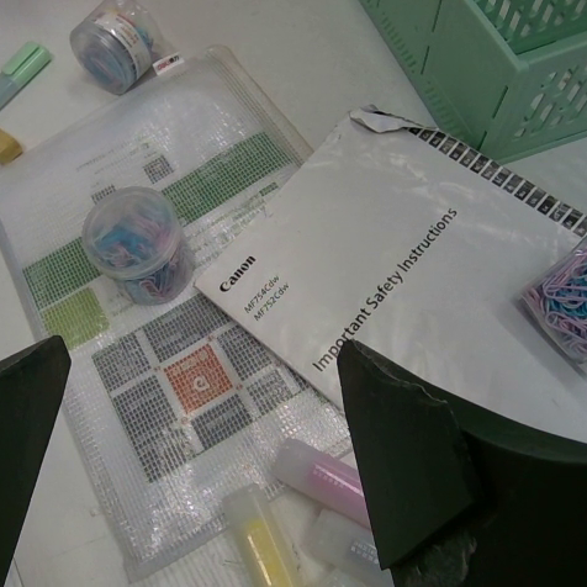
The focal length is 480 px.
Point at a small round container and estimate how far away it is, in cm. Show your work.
Location: (132, 234)
Edges: (100, 201), (184, 286)
Size in the image = sqrt((184 - 100)^2 + (286 - 201)^2) = 120 px
True size: about 7.7 cm
Depth = focal length * true size / size in the image = 480 * 7.7 / 120 = 30.8 cm
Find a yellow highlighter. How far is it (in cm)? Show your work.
Location: (266, 555)
Edges: (240, 549), (281, 533)
Size in the image = sqrt((281 - 240)^2 + (549 - 533)^2) = 44 px
True size: about 2.4 cm
Depth = focal length * true size / size in the image = 480 * 2.4 / 44 = 26.2 cm
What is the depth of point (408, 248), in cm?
29.7
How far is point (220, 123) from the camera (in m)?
0.377
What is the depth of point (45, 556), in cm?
27.8
